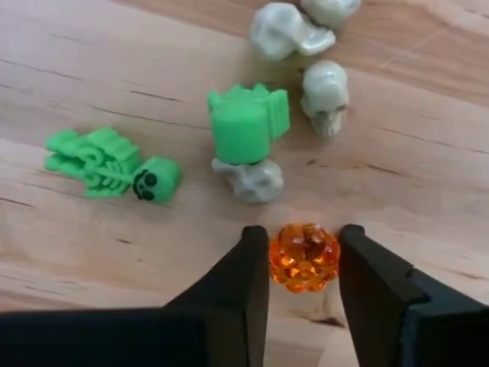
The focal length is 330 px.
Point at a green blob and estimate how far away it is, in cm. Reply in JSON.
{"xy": [249, 111], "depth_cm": 6.7}
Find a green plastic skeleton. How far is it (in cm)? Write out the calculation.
Location: (98, 158)
Opposite edges: (46, 159), (179, 169)
Apparent size = sqrt((179 - 46)**2 + (169 - 159)**2) = 133 px
Real size ~ 3.5 cm
Distance = focal length * real size / apparent size = 330 * 3.5 / 133 = 8.7 cm
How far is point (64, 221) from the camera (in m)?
0.10
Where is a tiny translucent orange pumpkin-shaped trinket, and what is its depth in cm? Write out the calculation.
Location: (304, 248)
Opposite edges: (304, 224), (304, 290)
Apparent size = 290 - 224 = 66 px
Real size ~ 2.1 cm
Distance = focal length * real size / apparent size = 330 * 2.1 / 66 = 10.5 cm
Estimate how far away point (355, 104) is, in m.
0.09
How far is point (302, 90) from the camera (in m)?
0.09
